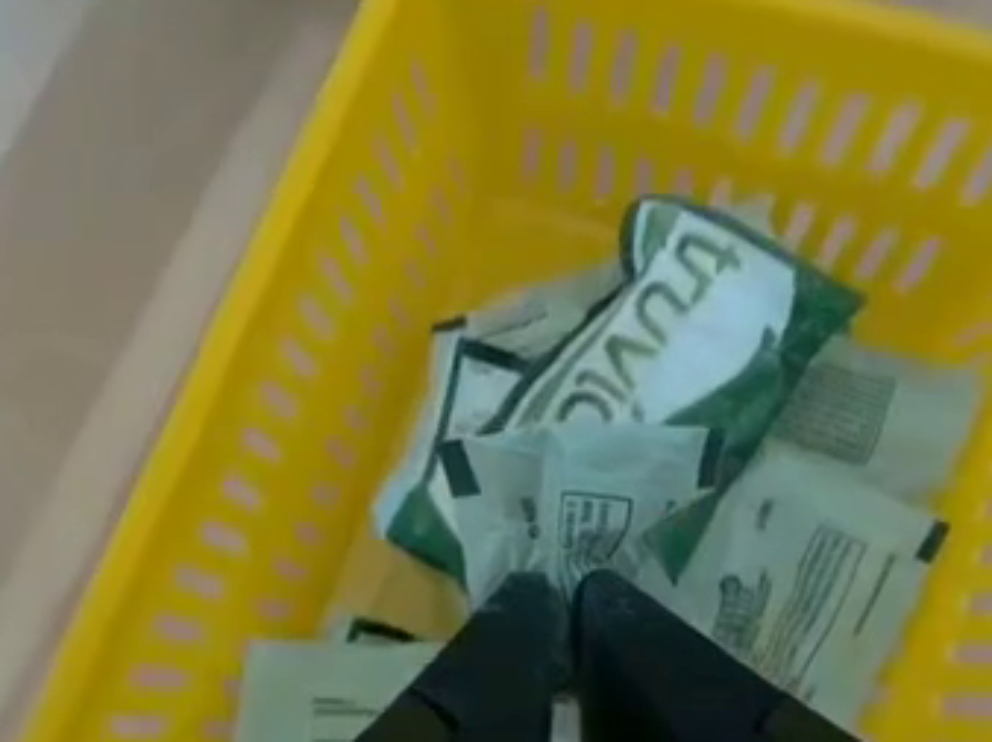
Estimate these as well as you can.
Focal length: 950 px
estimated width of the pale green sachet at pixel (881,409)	2.6 cm
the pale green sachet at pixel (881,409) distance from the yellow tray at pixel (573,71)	7.2 cm
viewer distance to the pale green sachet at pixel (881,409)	14.5 cm
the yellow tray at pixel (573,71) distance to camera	15.2 cm
